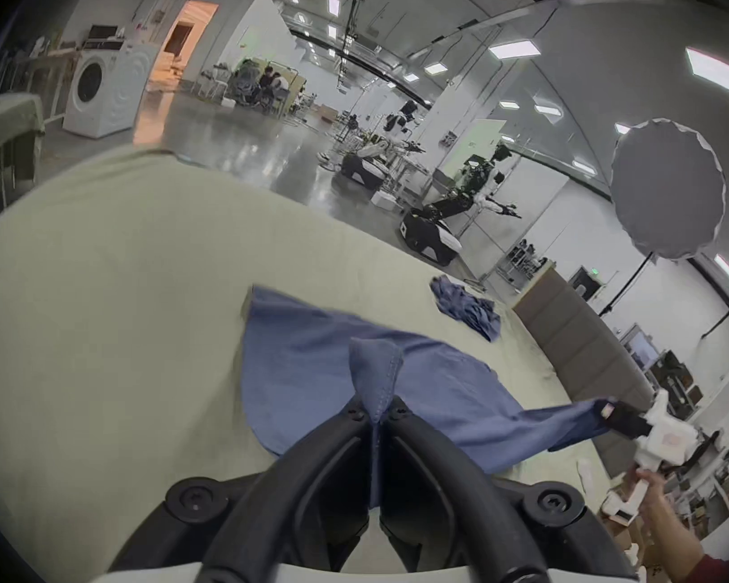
what's the real distance pixel (x=515, y=343) to pixel (x=269, y=102) Answer: 6.91 meters
Quick one: pixel (x=285, y=121) or pixel (x=474, y=163), which is farther out from the camera? Answer: Pixel (x=285, y=121)
Find the depth of pixel (x=468, y=257). Answer: 3.30 meters
Now determine: pixel (x=515, y=343) or pixel (x=383, y=203), which is farther from the camera? Answer: Pixel (x=383, y=203)
What's nearer the camera in this picture, pixel (x=548, y=472) or pixel (x=269, y=102)? Answer: Pixel (x=548, y=472)
Determine the distance from pixel (x=474, y=163) to pixel (x=468, y=257). Answer: 1.36 meters
